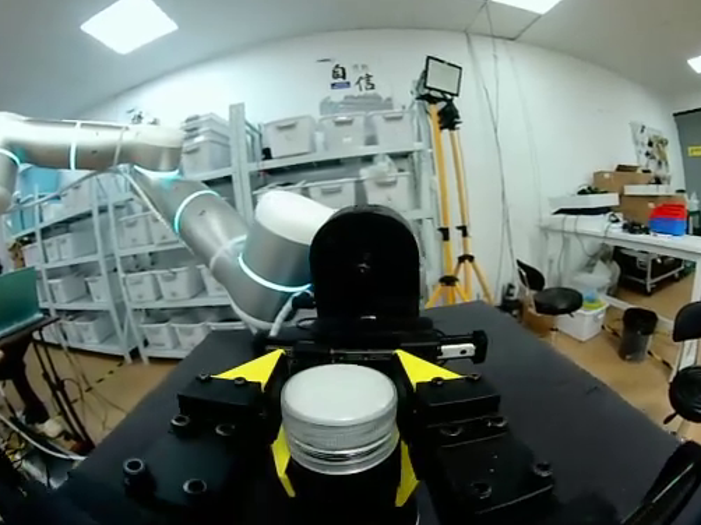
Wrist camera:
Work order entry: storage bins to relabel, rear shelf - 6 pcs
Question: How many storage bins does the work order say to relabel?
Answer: 6 pcs

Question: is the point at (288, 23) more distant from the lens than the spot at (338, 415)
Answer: Yes

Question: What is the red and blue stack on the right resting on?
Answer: The white workbench

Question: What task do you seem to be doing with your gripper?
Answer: Gripping a round, lidded object

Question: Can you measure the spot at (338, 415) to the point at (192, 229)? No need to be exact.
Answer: roughly 0.4 meters

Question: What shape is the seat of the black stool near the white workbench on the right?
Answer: The seat is round.

